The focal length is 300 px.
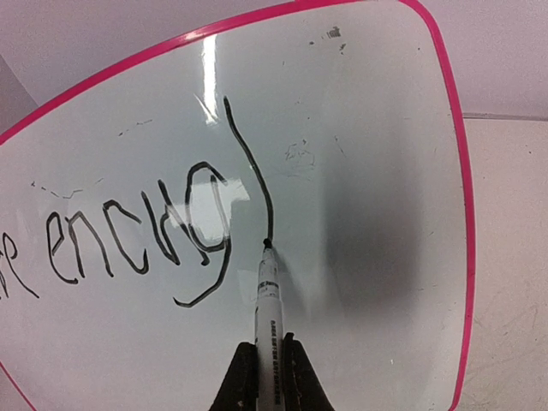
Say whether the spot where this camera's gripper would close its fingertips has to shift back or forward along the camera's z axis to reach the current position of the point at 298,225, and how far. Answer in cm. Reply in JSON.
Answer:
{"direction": "forward", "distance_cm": 3.5}

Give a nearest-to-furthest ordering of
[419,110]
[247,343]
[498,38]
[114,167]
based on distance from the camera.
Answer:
[247,343] → [419,110] → [114,167] → [498,38]

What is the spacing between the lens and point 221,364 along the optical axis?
0.155 m

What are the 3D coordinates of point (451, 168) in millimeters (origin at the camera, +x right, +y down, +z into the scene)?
(83, -18, 115)

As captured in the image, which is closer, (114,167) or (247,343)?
(247,343)

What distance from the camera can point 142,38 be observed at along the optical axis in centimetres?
42.0

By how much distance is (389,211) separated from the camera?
12.4cm

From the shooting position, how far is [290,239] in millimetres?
131

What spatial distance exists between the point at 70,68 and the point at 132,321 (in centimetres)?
60.0

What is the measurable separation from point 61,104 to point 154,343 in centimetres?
14.7

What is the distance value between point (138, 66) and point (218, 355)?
0.516 feet

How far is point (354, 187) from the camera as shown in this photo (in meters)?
0.122

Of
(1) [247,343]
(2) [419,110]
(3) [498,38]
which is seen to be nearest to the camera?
(1) [247,343]

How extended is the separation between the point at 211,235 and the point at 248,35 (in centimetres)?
9.0

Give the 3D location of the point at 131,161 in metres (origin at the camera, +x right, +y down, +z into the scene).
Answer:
(-0.065, -0.022, 0.129)

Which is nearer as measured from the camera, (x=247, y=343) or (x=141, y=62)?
(x=247, y=343)

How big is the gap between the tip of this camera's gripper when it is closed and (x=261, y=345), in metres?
0.014

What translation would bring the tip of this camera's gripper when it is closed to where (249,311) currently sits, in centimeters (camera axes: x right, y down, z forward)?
(-1.2, 0.1, 4.9)

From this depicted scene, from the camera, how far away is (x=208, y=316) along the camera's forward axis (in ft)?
0.479

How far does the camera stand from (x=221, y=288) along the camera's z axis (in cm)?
14.1

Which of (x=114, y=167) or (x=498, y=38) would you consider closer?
(x=114, y=167)

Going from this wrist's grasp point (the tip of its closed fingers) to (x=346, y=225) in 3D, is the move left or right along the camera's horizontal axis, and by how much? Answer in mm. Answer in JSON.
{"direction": "right", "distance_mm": 32}

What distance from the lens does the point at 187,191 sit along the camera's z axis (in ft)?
0.426

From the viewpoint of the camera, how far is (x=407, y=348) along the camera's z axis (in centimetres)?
14.2

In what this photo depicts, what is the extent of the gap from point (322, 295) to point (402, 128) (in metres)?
0.086

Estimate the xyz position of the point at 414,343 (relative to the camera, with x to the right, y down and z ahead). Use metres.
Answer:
(0.083, 0.077, 0.140)

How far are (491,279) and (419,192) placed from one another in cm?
22.1
